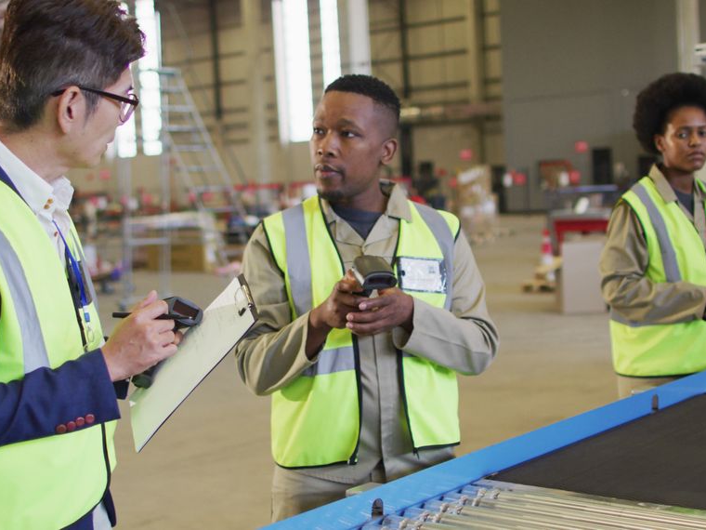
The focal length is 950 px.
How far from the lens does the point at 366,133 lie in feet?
6.57

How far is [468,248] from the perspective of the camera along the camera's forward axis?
2164 mm

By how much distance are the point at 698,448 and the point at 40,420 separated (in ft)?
3.91

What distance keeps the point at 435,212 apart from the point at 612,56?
19.4 m

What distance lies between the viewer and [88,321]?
143 cm

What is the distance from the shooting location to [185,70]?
30009 mm

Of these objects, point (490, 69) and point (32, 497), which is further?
point (490, 69)

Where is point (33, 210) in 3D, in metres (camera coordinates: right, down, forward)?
(-0.45, -0.08, 1.35)

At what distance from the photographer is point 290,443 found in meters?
1.93

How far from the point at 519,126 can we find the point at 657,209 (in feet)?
67.6

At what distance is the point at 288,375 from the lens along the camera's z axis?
186 centimetres

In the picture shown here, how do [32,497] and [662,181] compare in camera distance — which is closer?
[32,497]

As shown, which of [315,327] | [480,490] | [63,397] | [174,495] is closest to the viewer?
[63,397]

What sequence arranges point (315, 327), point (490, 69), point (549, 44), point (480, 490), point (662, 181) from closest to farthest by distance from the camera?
point (480, 490) → point (315, 327) → point (662, 181) → point (549, 44) → point (490, 69)

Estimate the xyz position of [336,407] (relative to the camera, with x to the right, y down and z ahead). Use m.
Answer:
(-0.03, 0.28, 1.89)

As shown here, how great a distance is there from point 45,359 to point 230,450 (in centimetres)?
363

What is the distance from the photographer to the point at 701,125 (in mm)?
2918

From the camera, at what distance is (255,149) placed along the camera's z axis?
2506cm

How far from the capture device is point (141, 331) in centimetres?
133

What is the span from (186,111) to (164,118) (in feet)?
0.95

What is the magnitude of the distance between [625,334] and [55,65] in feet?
6.52

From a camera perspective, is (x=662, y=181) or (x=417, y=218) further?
(x=662, y=181)

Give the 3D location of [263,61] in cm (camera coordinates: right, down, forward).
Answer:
(-239, -542, 2551)
